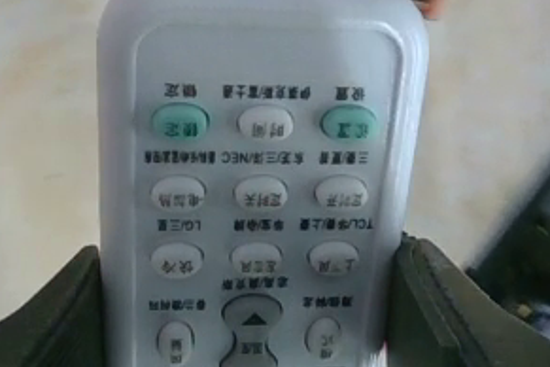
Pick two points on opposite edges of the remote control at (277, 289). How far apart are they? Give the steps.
Real span ≈ 4.5 cm
Opposite edges: (104, 289), (386, 289)
Span in pixels = 386 − 104 = 282 px
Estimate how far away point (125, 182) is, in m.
0.120
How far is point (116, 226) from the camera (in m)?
0.123
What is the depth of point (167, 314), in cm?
12.7
